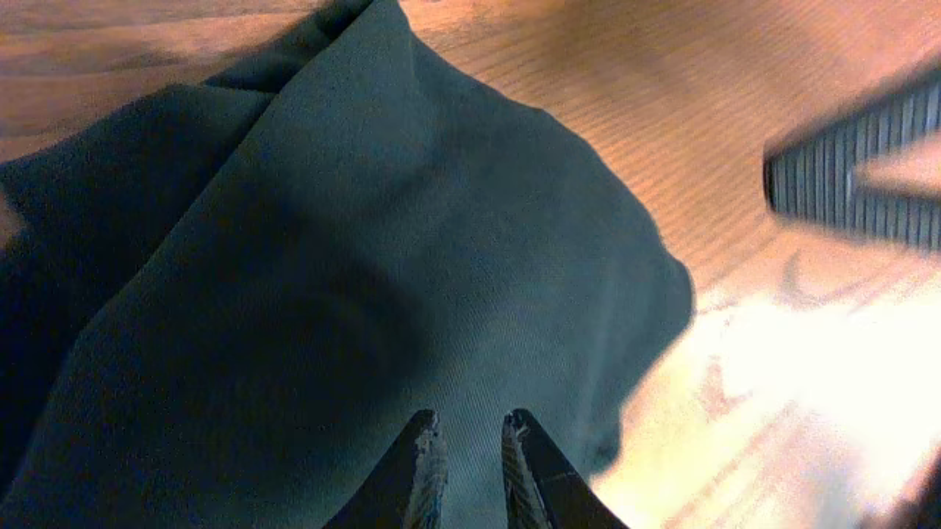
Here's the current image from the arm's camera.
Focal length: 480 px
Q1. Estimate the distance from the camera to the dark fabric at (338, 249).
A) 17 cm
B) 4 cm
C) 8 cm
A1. A)

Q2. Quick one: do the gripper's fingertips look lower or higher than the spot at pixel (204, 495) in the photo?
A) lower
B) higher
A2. B)

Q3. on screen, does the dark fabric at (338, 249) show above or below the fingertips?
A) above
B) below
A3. A)

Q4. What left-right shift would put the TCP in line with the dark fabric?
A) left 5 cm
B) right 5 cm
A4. A)

